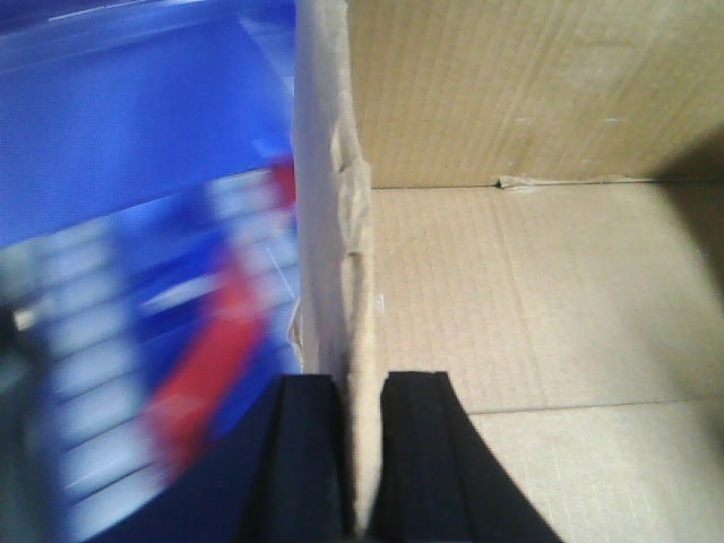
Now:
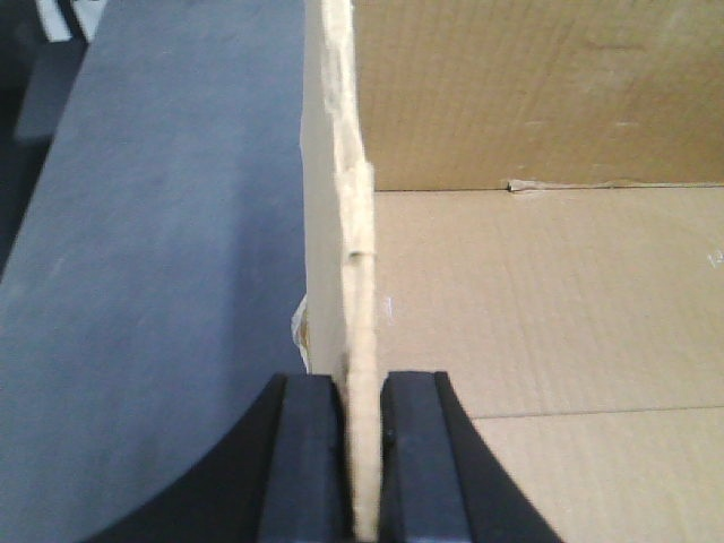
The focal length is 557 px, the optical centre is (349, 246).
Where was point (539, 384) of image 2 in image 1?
[530, 379]
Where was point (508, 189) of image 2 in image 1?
[498, 185]
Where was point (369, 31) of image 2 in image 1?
[361, 32]
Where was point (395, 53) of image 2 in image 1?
[387, 54]
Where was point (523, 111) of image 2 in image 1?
[513, 110]
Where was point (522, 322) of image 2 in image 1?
[513, 319]
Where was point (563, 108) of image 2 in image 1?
[553, 107]
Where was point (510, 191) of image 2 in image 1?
[501, 188]
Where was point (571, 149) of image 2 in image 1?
[561, 148]
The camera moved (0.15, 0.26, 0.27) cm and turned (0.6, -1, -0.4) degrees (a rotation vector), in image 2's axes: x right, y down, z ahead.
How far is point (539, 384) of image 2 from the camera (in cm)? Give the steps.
Same point in image 1: (530, 379)
Lens distortion: small
With the camera's turn undone = (530, 379) rotated by (-0.6, 1, 0.4) degrees = (540, 387)
Disparity in y = 387 - 384 = 3 px, too small to triangulate
Depth ≈ 30.0 cm
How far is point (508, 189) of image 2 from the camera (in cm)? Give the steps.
Same point in image 1: (498, 185)
Lens distortion: small
With the camera's turn undone = (498, 185) rotated by (-0.6, 1, 0.4) degrees = (509, 192)
Disparity in y = 192 - 189 = 3 px, too small to triangulate
Depth ≈ 35.9 cm
